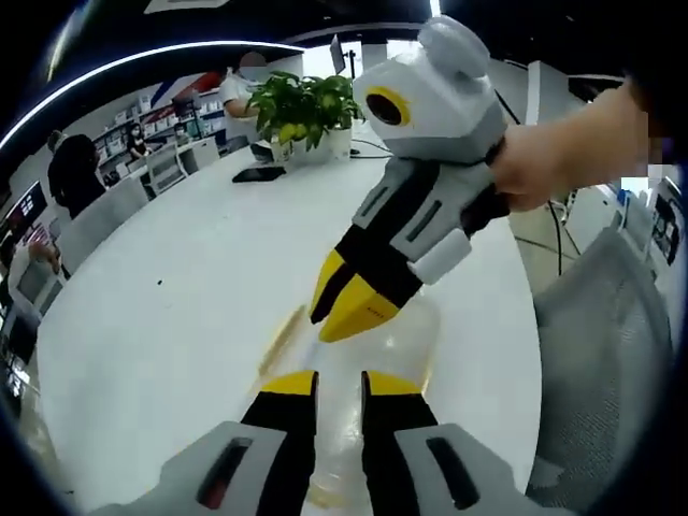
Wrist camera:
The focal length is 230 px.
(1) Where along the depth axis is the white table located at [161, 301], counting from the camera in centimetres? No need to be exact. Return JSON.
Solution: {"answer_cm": 28}
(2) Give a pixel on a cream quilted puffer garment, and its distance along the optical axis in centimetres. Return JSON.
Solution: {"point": null, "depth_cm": null}
